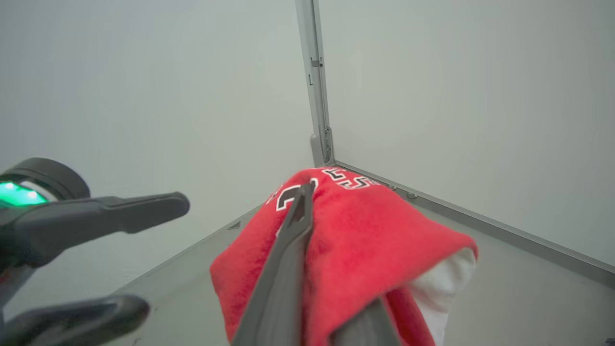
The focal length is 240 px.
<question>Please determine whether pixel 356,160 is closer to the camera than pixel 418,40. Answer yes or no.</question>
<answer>No</answer>
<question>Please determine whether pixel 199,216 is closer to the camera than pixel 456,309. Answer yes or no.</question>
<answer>No</answer>
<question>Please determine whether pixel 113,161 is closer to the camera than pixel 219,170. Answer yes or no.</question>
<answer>Yes</answer>
